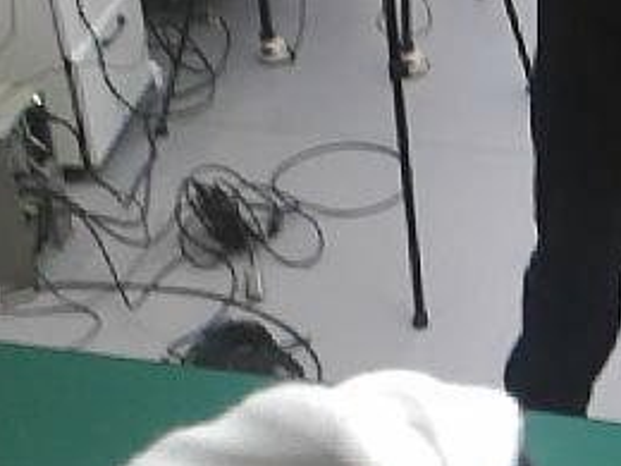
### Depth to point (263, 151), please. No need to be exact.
I'd say 105in.

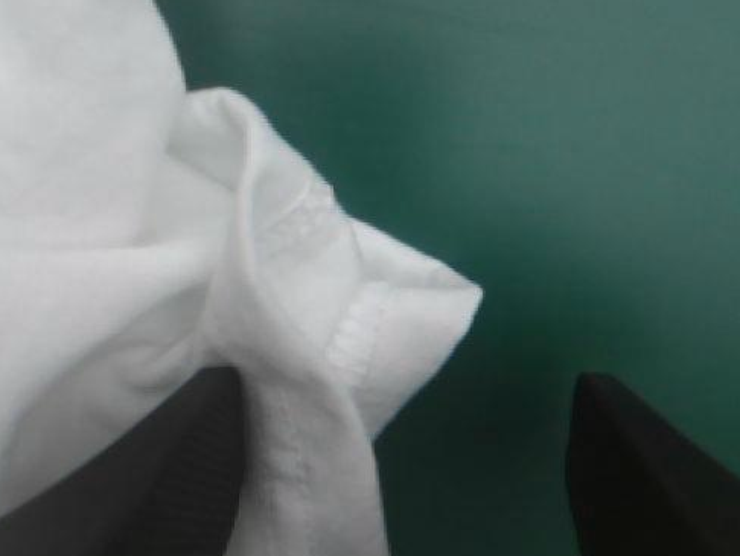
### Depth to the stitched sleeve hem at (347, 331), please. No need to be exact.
I'd say 5in.

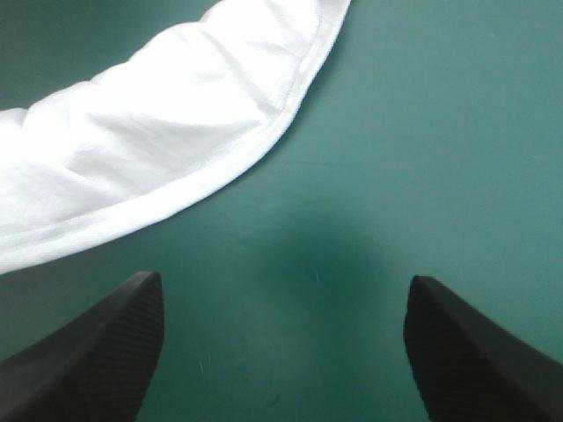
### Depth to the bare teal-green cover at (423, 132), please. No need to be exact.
I'd say 10in.

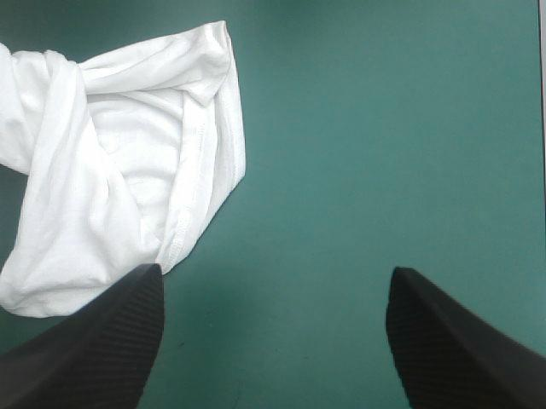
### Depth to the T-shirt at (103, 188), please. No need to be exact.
I'd say 14in.

